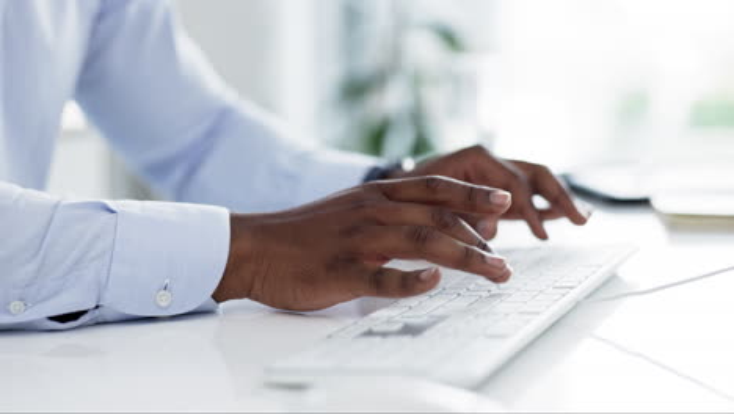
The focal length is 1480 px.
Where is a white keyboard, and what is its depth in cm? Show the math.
Position in the image: (458, 322)
Endpoints: (270, 381), (631, 253)
Size in the image = √((631 − 270)² + (381 − 253)²) = 383 px
Actual size ≈ 24.2 cm
Depth = focal length × actual size / size in the image = 1480 × 24.2 / 383 = 93.5 cm
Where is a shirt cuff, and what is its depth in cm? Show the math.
Position in the image: (165, 257)
Endpoints: (102, 305), (226, 210)
Size in the image = √((226 − 102)² + (305 − 210)²) = 156 px
Actual size ≈ 11.2 cm
Depth = focal length × actual size / size in the image = 1480 × 11.2 / 156 = 106.3 cm
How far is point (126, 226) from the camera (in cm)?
105.7
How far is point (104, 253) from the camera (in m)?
1.048
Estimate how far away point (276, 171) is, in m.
1.535
